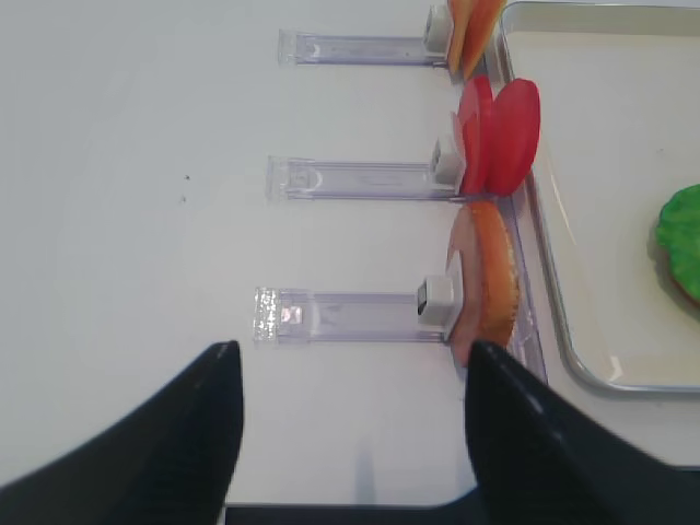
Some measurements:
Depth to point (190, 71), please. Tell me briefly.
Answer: The distance between the lens and point (190, 71) is 47 centimeters.
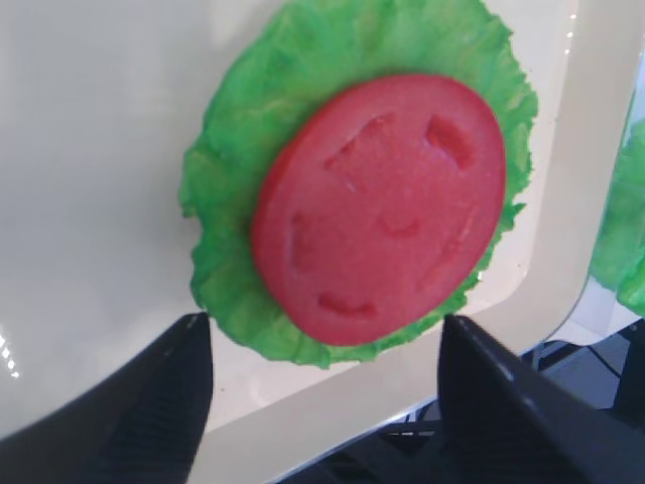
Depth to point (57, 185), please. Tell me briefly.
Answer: The distance between the lens and point (57, 185) is 12 centimeters.
